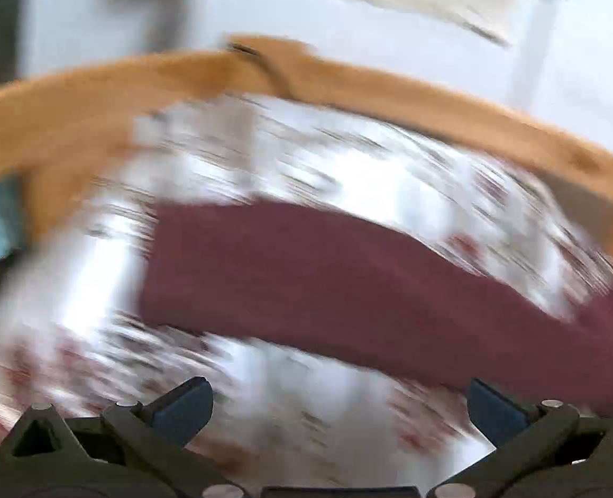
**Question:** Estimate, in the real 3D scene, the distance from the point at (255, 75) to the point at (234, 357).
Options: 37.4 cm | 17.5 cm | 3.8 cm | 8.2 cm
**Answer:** 37.4 cm

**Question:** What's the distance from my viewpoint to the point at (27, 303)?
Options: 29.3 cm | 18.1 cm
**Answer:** 18.1 cm

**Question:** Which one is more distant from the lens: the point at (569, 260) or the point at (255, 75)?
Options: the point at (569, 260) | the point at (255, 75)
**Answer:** the point at (255, 75)

